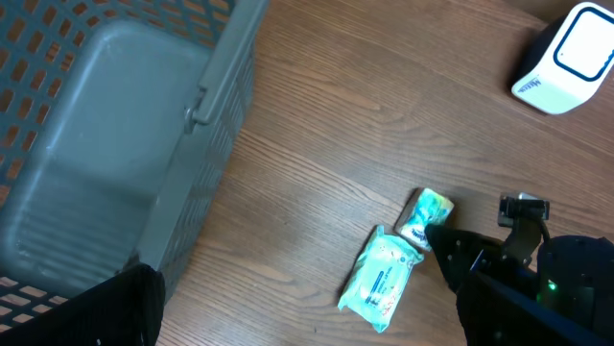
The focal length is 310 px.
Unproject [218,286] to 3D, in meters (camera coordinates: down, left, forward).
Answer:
(0.155, 0.125, 0.428)

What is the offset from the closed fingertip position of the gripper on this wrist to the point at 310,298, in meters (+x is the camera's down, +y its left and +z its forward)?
(0.140, -0.003, 0.341)

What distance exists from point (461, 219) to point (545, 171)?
15.8 cm

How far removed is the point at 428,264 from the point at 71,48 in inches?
22.09

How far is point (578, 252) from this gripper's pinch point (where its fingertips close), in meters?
0.275

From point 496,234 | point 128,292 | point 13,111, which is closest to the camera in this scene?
point 128,292

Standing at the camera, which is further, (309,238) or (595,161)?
(595,161)

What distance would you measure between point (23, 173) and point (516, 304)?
0.517 meters

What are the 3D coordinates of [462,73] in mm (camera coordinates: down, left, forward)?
(-157, -241, 484)

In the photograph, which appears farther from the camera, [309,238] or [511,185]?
[511,185]

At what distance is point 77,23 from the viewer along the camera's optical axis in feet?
1.257

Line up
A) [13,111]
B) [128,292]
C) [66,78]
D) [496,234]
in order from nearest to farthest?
[128,292] → [13,111] → [66,78] → [496,234]

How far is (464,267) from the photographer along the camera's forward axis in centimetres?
34.7

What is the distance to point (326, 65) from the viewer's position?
468 mm

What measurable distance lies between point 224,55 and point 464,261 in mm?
329

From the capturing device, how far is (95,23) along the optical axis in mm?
407

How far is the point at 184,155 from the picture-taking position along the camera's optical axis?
0.187 m

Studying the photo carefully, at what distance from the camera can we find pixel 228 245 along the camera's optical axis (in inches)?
17.08

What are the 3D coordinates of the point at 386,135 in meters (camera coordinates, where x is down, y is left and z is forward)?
(-0.058, -0.115, 0.465)

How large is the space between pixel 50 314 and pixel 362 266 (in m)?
0.397

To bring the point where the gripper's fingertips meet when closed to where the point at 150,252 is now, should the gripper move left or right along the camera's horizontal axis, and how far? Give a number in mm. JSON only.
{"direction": "left", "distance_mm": 93}

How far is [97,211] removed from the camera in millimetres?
405

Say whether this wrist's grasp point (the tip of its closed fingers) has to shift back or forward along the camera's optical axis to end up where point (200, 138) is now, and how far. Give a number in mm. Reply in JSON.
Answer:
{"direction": "forward", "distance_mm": 92}

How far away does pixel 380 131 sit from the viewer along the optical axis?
0.465 metres

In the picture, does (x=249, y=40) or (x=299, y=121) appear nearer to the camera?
(x=249, y=40)

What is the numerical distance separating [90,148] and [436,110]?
0.495 meters

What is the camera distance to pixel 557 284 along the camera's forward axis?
0.242 metres
